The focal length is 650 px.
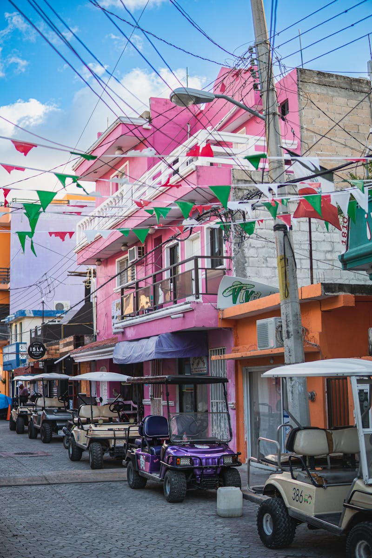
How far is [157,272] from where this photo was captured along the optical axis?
1770cm

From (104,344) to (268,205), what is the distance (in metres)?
14.5

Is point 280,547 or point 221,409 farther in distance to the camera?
point 221,409

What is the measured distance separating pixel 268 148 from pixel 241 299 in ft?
18.4

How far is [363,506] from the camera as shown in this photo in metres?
6.45

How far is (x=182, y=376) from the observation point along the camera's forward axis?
12062 millimetres

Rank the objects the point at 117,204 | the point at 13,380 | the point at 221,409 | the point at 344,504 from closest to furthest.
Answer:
the point at 344,504
the point at 221,409
the point at 117,204
the point at 13,380

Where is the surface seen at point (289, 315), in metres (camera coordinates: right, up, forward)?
(1.60, -0.56, 10.02)

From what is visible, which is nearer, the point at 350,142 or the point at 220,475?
the point at 220,475

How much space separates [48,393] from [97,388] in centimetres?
1083

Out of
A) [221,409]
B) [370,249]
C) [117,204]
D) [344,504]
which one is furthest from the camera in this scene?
[117,204]

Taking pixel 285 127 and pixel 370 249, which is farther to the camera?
pixel 285 127

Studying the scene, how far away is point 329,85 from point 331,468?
13597mm

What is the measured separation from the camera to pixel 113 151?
22797mm

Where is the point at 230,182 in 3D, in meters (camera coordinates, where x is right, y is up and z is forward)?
(1.09, 2.35, 15.91)

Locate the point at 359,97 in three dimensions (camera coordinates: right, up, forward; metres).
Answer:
(5.10, 5.33, 19.05)

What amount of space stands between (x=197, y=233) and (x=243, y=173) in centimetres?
235

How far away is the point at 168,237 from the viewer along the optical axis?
19.8 m

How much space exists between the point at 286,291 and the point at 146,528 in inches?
159

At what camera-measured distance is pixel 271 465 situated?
26.7 feet

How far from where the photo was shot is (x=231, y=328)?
16.0 m

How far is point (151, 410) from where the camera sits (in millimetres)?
20859

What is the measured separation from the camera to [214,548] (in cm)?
770
